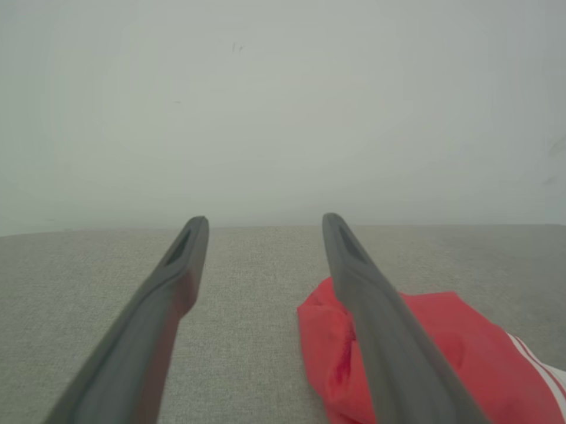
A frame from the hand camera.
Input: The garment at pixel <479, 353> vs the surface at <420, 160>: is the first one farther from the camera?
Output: No.
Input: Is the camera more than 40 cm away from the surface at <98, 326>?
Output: No.
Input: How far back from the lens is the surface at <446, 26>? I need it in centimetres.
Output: It's roughly 49.6 cm from the lens.
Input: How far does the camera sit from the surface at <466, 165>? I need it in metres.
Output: About 0.628 m.
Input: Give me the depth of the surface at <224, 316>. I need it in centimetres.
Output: Looks like 27.8 cm.
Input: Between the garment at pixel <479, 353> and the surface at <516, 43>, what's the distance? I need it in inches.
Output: Best guess: 25.0 in.
